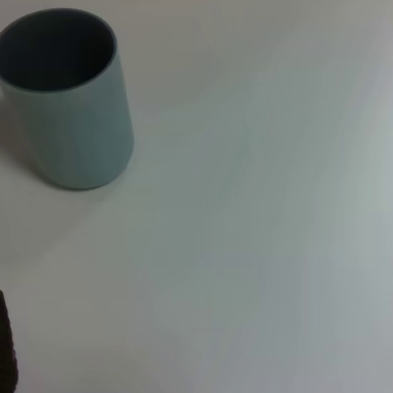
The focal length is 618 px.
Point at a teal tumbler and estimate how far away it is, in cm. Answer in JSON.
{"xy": [68, 98], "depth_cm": 31.3}
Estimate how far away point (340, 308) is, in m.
0.35
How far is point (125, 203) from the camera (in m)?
0.39
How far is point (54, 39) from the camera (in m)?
0.36
